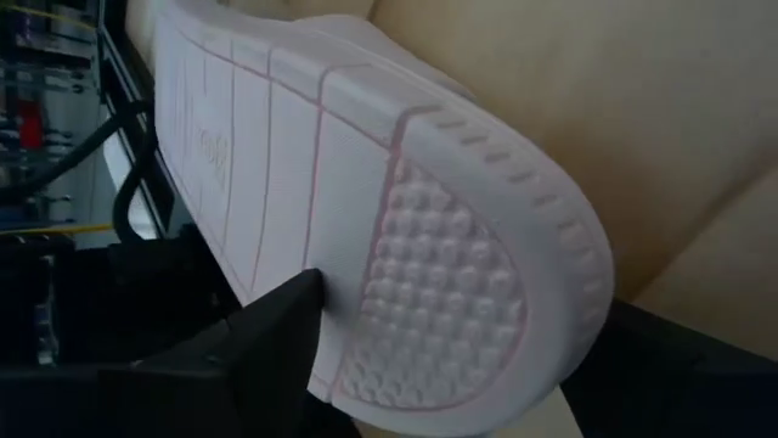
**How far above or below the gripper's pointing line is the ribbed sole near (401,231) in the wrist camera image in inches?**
Up by 1.0 in.

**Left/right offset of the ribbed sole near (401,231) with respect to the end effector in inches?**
Left by 0.3 in.

